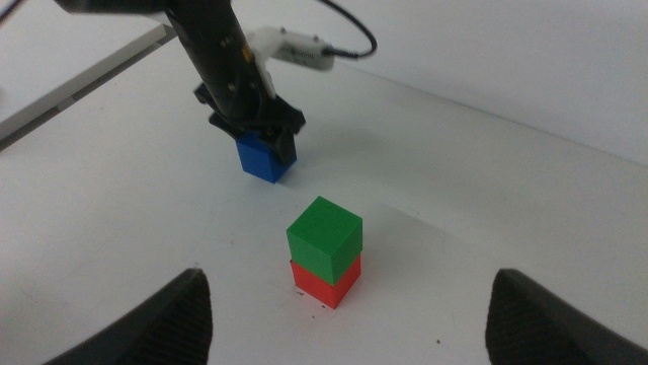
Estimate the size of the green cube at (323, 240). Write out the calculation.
Physical size ≈ 6.9 cm
Edge pixels: (304, 268), (345, 210)
Apparent size = sqrt((345 - 304)^2 + (268 - 210)^2) = 71 px
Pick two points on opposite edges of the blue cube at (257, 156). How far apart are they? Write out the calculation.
Physical size ≈ 6.7 cm
Edge pixels: (236, 144), (284, 172)
Apparent size = sqrt((284 - 236)^2 + (172 - 144)^2) = 56 px
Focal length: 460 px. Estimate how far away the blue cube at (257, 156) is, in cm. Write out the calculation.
Distance = focal length * physical size / apparent size = 460 * 6.7 / 56 = 55.0 cm
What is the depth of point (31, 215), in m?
0.565
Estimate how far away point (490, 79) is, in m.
0.602
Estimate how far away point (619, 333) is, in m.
0.437
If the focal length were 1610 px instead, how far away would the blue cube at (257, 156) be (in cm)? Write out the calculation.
Distance = focal length * physical size / apparent size = 1610 * 6.7 / 56 = 192.6 cm
